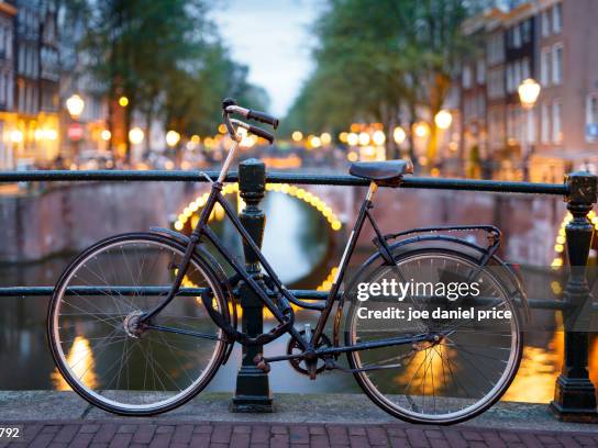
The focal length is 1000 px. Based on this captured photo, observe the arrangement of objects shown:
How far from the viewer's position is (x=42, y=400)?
438cm

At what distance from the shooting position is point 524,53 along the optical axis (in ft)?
156

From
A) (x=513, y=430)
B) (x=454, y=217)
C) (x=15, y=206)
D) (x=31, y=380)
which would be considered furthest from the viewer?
(x=454, y=217)

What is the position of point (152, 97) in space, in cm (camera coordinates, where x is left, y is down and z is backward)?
(666, -576, -4512)

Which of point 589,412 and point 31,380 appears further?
point 31,380

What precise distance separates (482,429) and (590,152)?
112ft

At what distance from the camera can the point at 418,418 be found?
4.06m

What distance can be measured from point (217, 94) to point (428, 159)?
84.2ft

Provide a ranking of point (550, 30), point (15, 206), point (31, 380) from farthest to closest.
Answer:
point (550, 30)
point (15, 206)
point (31, 380)

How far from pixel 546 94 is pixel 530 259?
16.9 metres

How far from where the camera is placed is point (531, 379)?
13.7m

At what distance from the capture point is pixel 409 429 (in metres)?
4.00

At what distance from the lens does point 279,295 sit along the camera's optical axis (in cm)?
411

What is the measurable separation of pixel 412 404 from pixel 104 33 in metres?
37.0

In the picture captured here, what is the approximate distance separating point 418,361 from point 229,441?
38.7 inches

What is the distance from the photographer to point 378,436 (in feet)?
12.8

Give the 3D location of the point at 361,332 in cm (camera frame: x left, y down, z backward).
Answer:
(-25, 44, -407)

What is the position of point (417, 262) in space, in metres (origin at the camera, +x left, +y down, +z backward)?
(-0.47, 0.16, -3.98)

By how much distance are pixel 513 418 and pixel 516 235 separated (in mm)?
25565

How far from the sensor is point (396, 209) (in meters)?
36.3

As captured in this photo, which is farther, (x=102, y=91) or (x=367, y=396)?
(x=102, y=91)

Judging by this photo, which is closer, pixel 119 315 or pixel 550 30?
pixel 119 315

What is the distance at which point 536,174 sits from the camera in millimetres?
30851
